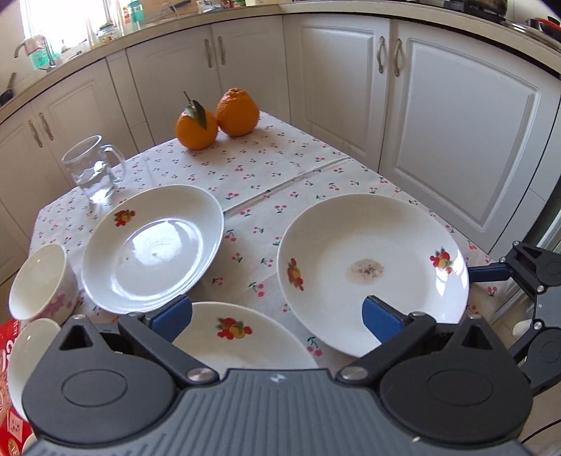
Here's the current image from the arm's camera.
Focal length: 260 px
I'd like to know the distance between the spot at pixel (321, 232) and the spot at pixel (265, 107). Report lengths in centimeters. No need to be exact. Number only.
124

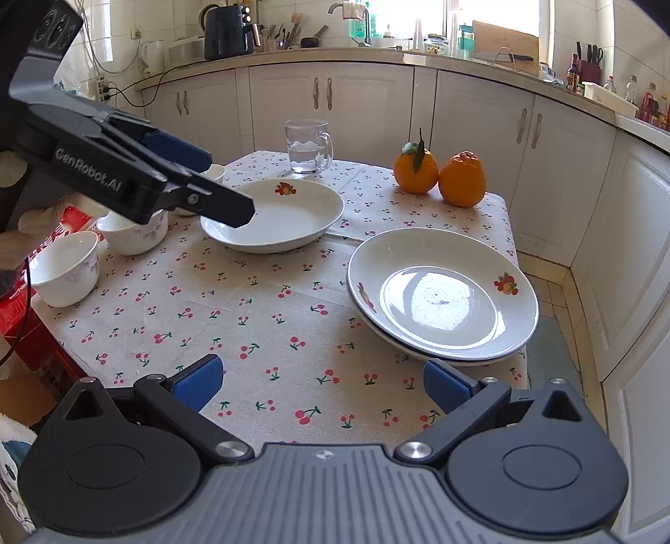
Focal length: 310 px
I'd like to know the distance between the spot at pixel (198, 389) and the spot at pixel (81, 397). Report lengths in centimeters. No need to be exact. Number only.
5

